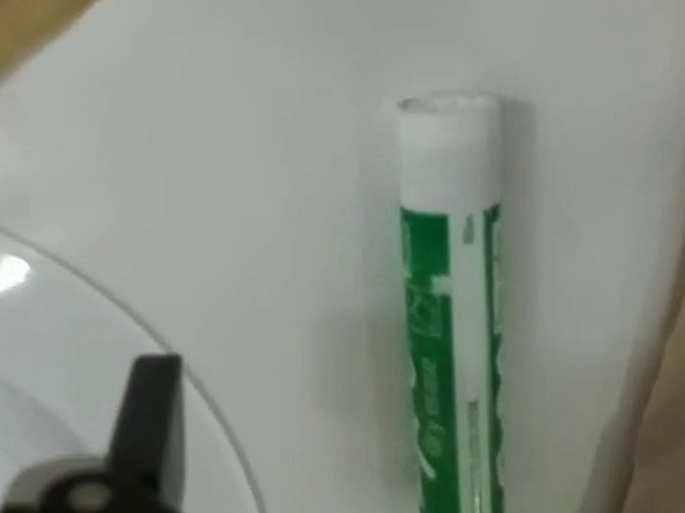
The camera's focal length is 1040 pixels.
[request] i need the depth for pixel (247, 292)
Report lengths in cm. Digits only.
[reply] 20.1
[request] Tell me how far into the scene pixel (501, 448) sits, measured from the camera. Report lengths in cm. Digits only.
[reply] 20.7
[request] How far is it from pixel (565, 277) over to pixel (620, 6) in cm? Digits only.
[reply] 5.2
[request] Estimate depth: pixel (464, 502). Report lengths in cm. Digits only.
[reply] 20.7
